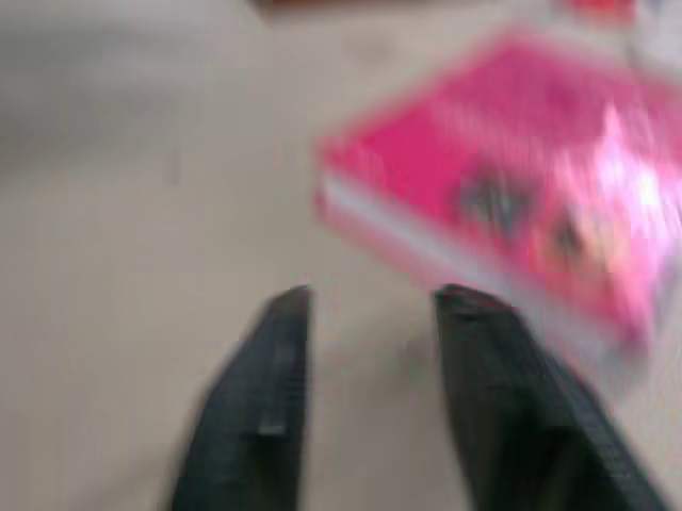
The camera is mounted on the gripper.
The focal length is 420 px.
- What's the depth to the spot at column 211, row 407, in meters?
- Somewhere near 0.064 meters.
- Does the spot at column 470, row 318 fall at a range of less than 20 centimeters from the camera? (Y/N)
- Y
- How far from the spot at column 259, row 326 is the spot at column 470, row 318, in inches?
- Estimated: 1.5 inches.
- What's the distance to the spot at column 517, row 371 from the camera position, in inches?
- 2.5 inches, roughly.
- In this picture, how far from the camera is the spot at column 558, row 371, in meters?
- The depth is 0.064 meters.
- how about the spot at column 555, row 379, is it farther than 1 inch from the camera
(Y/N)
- Y
